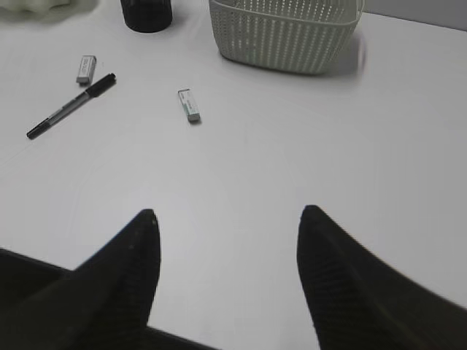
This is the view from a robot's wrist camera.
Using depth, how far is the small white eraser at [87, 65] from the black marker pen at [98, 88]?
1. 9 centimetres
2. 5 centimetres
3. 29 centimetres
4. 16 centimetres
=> 2. 5 centimetres
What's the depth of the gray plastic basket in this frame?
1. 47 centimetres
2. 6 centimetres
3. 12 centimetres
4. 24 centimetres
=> 1. 47 centimetres
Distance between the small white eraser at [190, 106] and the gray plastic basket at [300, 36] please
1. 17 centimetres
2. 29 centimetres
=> 1. 17 centimetres
